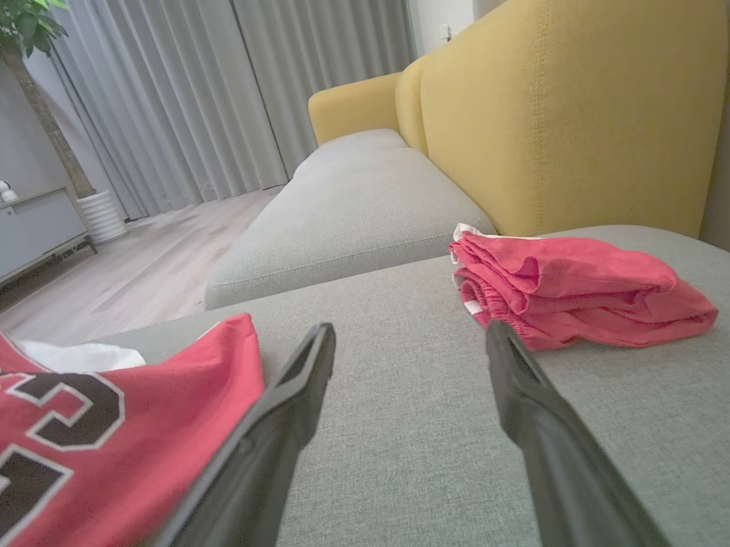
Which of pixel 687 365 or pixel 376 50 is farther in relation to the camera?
pixel 376 50

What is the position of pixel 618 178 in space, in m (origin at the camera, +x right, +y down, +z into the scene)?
(0.372, -0.141, 0.523)

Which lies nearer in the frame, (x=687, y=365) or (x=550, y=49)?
(x=687, y=365)

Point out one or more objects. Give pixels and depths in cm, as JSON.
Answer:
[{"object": "yellow backrest", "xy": [564, 114], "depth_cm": 50.4}]

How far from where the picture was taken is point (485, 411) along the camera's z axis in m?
0.220

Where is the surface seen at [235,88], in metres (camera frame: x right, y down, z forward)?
(-1.134, -1.629, 3.555)

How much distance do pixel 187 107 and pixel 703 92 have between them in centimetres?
391.8

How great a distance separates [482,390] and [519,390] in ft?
0.555

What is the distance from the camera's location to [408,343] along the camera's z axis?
0.983 ft

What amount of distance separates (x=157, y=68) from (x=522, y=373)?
13.937 feet

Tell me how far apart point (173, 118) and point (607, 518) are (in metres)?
4.229

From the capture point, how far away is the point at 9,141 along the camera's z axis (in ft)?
9.463

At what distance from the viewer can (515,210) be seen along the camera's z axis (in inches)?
24.56

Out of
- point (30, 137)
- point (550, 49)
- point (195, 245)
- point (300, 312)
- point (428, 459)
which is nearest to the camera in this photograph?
point (428, 459)

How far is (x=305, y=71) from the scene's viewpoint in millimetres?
3507

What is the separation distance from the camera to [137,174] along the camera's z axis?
383.2 cm

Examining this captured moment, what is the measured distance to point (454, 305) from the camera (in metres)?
0.335

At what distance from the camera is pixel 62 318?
5.903ft
